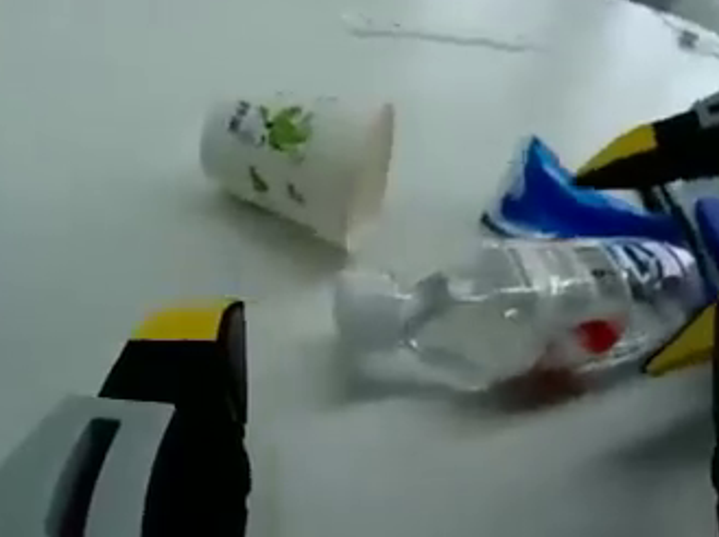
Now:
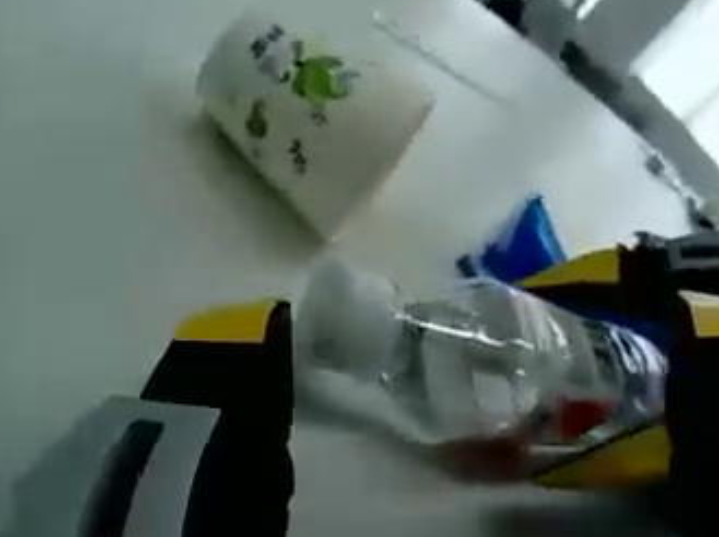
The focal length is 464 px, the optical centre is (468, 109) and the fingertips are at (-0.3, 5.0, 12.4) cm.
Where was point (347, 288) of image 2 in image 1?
[350, 289]
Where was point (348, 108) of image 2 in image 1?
[315, 144]
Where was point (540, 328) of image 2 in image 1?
[532, 270]
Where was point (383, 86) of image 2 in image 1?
[337, 116]
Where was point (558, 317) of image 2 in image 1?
[552, 252]
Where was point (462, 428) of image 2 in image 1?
[493, 373]
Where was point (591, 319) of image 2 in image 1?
[592, 242]
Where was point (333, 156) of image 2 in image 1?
[319, 185]
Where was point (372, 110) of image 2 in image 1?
[334, 139]
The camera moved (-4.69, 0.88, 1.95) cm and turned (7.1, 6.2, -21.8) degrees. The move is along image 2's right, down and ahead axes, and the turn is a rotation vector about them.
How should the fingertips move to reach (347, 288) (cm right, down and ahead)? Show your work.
In image 1: (350, 289)
Lens distortion: large, but it mostly cancels out here
Corrected for the turn = (350, 289) rotated by (-7.1, -6.2, 21.8) degrees = (211, 293)
Shift in x = 211 - 347 = -136 px
Pixels from centre = 211 - 468 = -257 px
Depth = (focal length * move right - pixels from centre * move ahead) / shift = (464 * (-4.69) - (-257) * 1.95) / (-136) = (-2176.16 - (-501.15)) / (-136) = -1675.01 / (-136) = 12.3 cm
Right of the camera ~ -3.5 cm
Down from the camera ~ 5.2 cm
From the fingertips = (right, down, depth) - fingertips = (-3.5, 5.2, 12.3) - (-0.3, 5.0, 12.4) = (-3.2, 0.2, -0.1) cm
Between the fingers? maybe
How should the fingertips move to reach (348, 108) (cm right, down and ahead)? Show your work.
In image 1: (315, 144)
Lens distortion: small
Corrected for the turn = (315, 144) rotated by (-7.1, -6.2, 21.8) degrees = (243, 131)
Shift in x = 243 - 348 = -105 px
Pixels from centre = 243 - 468 = -225 px
Depth = (focal length * move right - pixels from centre * move ahead) / shift = (464 * (-4.69) - (-225) * 1.95) / (-105) = (-2176.16 - (-438.75)) / (-105) = -1737.41 / (-105) = 16.5 cm
Right of the camera = (x - centre x) * depth / focal length = (348 - 468) * 16.5 / 464 = -4.3 cm
Down from the camera = (y - centre y) * depth / focal length = (108 - 109) * 16.5 / 464 = 0.0 cm
From the fingertips = (right, down, depth) - fingertips = (-4.3, 0.0, 16.5) - (-0.3, 5.0, 12.4) = (-4.0, -5.0, 4.1) cm
Between the fingers? no
